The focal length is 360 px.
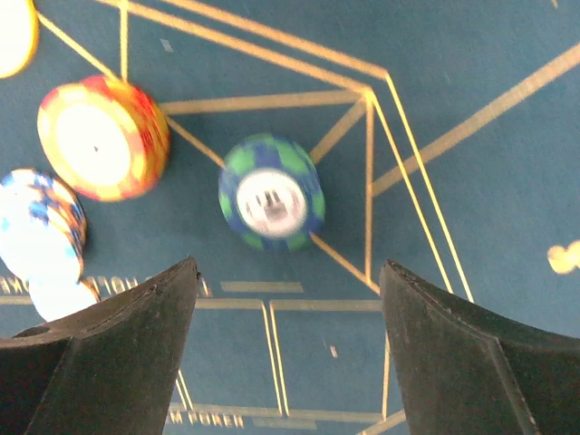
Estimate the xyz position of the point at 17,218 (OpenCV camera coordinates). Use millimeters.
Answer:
(-119, -1, 154)

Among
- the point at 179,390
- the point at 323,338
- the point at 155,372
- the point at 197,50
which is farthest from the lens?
the point at 179,390

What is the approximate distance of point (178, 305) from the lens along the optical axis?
12.6 cm

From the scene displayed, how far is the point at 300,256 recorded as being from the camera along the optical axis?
16.6cm

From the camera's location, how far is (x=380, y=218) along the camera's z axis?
0.152 m

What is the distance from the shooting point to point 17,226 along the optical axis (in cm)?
15.5

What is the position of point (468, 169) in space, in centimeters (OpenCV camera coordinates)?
(6.9, -2.0, 13.8)

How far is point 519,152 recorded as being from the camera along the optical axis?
13.3 cm

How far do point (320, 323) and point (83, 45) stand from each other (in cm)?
16.0

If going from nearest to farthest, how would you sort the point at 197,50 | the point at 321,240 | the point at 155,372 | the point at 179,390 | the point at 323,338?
the point at 155,372 < the point at 197,50 < the point at 321,240 < the point at 323,338 < the point at 179,390

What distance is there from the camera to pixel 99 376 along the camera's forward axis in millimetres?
74

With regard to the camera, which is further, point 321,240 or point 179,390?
point 179,390

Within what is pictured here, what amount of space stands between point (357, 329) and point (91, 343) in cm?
13.8

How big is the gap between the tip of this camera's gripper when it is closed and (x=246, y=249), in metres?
0.027

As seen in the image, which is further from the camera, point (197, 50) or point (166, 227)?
point (166, 227)

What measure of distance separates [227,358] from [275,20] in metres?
0.173

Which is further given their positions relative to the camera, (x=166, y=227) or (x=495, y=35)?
(x=166, y=227)

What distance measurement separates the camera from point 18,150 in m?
0.156

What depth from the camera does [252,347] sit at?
19.7cm

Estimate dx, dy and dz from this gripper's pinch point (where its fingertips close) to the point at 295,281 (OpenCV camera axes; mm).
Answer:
(4, 9, 24)

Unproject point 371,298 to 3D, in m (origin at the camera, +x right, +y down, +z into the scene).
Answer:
(0.039, 0.038, 0.172)

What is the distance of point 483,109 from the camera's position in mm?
127

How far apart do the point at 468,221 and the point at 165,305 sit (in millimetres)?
123

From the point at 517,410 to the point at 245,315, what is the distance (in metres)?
0.141

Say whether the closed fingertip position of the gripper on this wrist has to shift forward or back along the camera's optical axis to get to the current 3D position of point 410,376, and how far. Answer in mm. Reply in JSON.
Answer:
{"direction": "back", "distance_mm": 39}

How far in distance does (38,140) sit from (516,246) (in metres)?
0.211

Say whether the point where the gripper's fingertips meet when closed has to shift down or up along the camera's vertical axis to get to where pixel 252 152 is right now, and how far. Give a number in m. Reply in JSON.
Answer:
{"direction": "up", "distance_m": 0.045}
